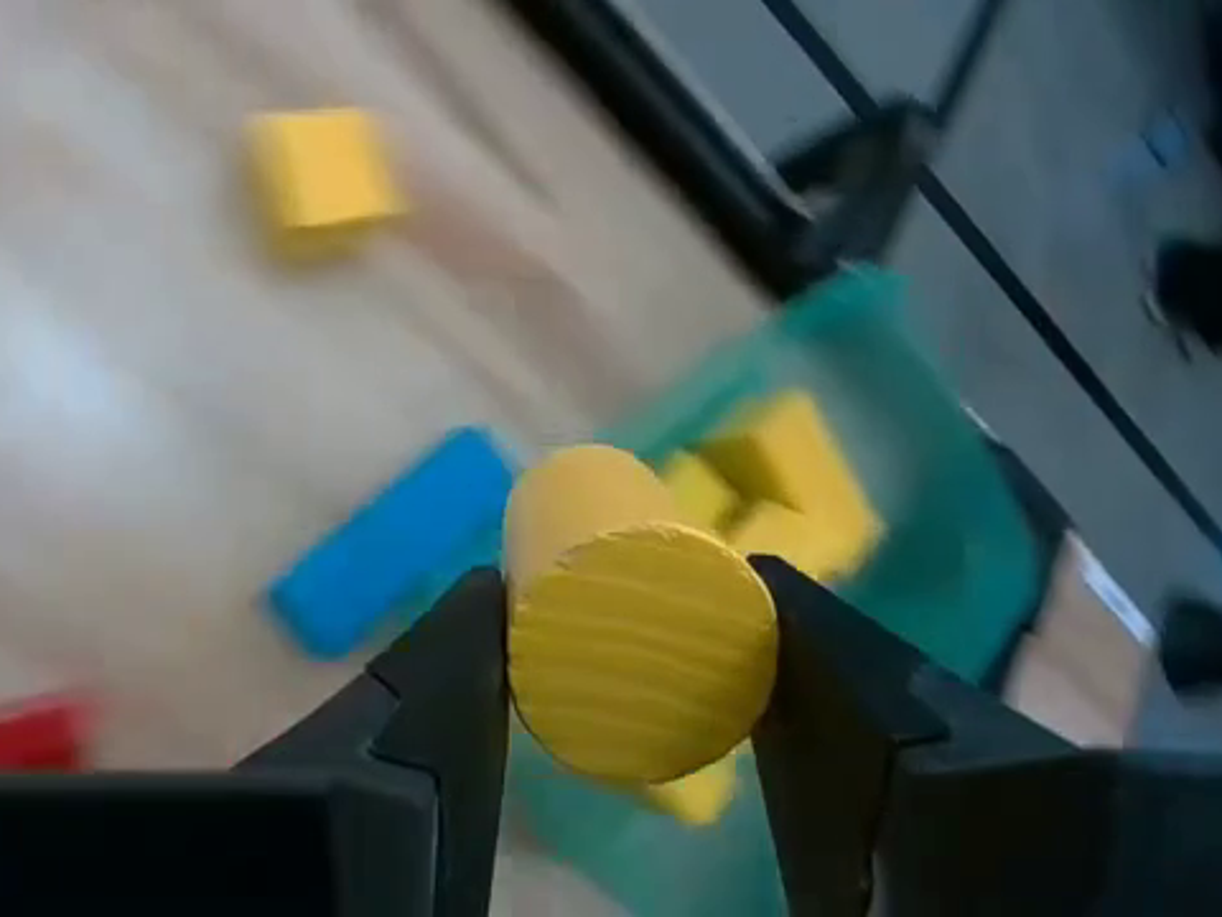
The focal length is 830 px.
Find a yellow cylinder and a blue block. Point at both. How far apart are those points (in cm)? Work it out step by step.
Yellow cylinder: pixel (640, 620), depth ≈ 8.8 cm
Blue block: pixel (362, 571), depth ≈ 22.0 cm
Difference in the image plane ≈ 5.7 cm
Depth difference = 22.0 − 8.8 = 13.2 cm
Total distance = √(difference in the image plane² + depth difference²) = √(5.7² + 13.2²) = 14.4 cm
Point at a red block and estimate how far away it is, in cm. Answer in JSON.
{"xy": [29, 734], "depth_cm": 16.9}
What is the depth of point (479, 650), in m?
0.085
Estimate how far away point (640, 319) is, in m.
0.298
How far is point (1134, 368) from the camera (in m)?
2.164
